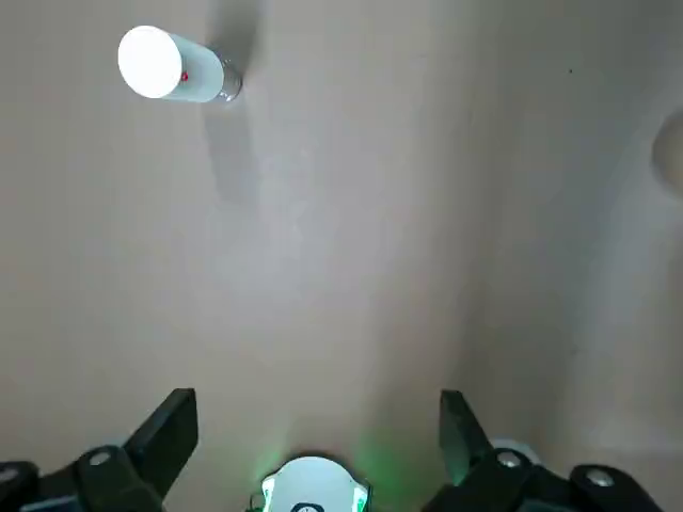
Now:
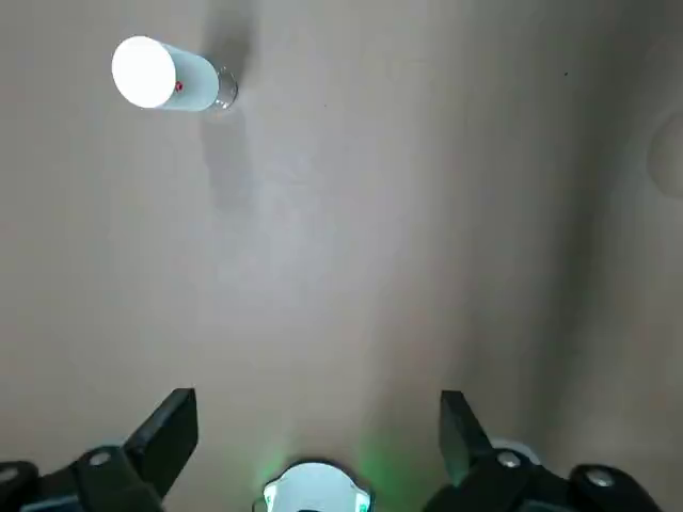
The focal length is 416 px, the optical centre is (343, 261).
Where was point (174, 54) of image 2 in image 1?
[180, 45]
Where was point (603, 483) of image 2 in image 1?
on the gripper
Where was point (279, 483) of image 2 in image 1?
[277, 477]
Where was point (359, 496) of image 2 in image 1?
[357, 490]
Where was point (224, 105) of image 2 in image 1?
[228, 97]
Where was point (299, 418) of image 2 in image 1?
[298, 413]
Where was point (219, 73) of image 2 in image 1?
[224, 64]
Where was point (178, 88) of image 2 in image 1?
[184, 78]
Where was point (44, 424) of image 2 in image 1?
[43, 414]
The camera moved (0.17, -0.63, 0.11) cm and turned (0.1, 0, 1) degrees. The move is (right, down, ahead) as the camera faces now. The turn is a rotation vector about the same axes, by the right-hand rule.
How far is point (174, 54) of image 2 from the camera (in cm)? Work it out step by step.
Match in image 1: (180, 45)
Lens distortion: small
With the camera's turn undone = (180, 45) rotated by (-0.1, 0, -1) degrees = (176, 49)
Disparity in y = 49 − 54 = -5 px, too small to triangulate
Depth by eye ≈ 37.7 cm
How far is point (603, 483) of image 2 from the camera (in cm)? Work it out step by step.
Match in image 1: it moves with the camera, so can't triangulate
Depth by eye ≈ 8.7 cm
